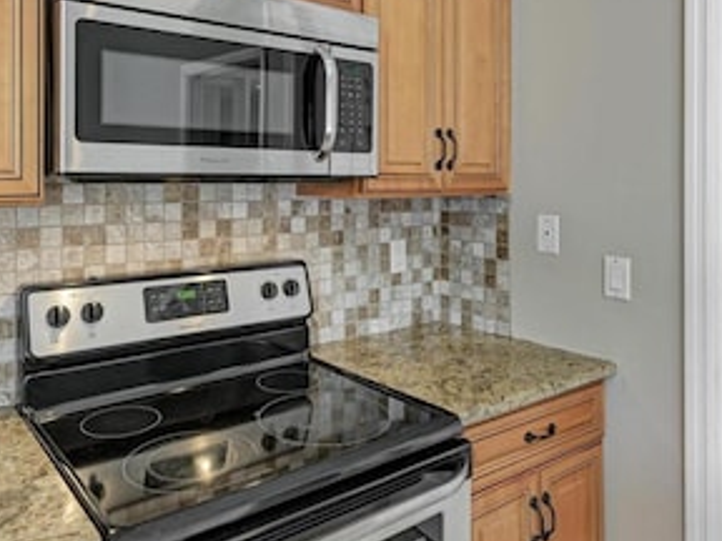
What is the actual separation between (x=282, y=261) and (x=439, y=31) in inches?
31.5

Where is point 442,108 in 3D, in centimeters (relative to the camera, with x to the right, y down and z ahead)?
(23, -47, 197)

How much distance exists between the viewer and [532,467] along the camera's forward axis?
1879mm

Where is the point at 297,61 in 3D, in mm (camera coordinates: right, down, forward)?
(-149, -485, 1556)

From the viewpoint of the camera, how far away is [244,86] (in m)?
1.47

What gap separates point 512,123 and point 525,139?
7 centimetres

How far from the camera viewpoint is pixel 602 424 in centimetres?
209

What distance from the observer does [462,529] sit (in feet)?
5.37

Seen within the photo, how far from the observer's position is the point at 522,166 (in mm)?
2178

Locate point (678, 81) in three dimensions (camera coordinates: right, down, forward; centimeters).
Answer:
(81, -49, 180)

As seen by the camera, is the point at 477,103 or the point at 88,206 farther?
the point at 477,103

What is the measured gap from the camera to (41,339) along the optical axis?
1550 mm

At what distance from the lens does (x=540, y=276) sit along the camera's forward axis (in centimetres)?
218

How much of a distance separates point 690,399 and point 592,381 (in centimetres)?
24

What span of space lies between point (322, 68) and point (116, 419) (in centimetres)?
91

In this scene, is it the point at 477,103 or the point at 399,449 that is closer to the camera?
the point at 399,449

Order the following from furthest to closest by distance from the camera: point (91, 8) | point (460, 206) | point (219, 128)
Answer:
1. point (460, 206)
2. point (219, 128)
3. point (91, 8)

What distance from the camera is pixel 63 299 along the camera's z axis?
5.20 feet

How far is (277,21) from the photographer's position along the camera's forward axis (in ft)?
4.93

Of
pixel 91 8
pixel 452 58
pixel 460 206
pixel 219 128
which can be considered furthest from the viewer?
pixel 460 206

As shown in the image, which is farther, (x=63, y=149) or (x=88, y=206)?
(x=88, y=206)

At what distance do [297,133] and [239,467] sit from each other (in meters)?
0.72

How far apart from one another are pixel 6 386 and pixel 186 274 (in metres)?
0.49
